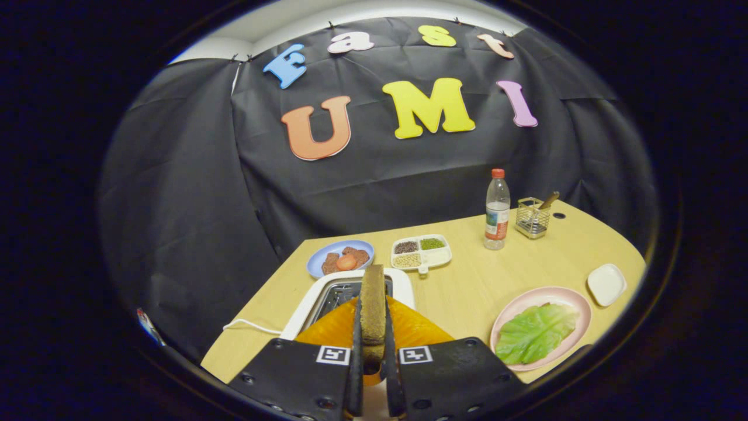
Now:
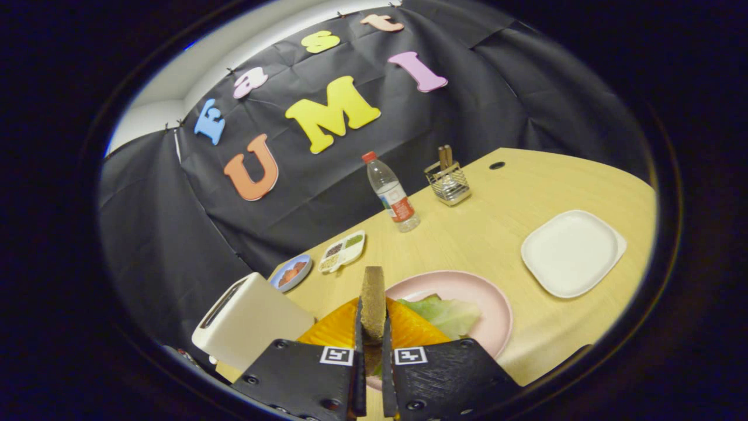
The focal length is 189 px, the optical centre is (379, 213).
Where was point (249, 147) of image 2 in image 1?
[324, 104]
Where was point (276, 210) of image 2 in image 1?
[328, 181]
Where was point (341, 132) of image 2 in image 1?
[433, 129]
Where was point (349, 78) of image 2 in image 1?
[459, 83]
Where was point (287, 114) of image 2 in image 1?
[385, 88]
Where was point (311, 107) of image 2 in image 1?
[413, 93]
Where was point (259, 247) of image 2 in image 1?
[285, 212]
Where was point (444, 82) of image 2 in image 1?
[535, 123]
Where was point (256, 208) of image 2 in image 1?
[304, 169]
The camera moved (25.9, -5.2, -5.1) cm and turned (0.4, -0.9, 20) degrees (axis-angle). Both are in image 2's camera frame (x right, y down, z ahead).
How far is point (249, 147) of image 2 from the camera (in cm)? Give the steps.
Match in image 1: (324, 104)
Lens distortion: too large to triangulate
Depth ≈ 72.6 cm
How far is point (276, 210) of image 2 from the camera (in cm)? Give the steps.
Match in image 1: (328, 181)
Lens distortion: too large to triangulate
Depth ≈ 81.7 cm
